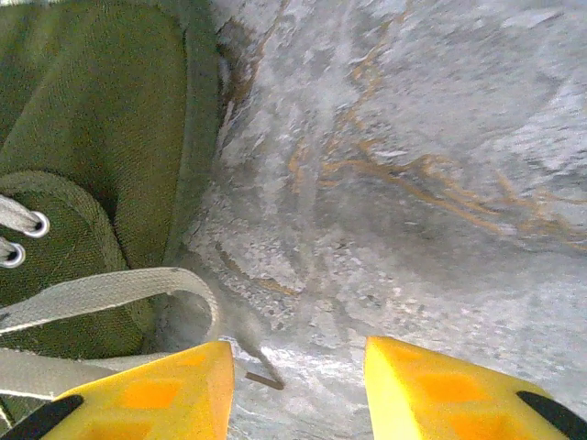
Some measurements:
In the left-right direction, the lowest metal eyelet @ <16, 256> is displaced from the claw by 8.7 cm left.
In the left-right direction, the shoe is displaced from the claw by 6.1 cm left.
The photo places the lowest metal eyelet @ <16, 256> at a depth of 10.9 cm.
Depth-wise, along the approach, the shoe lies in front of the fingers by 4.7 cm.
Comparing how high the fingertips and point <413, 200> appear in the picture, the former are lower.
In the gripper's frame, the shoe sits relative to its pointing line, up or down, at 5.0 cm up.
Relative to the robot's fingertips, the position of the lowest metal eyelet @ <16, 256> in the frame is higher.
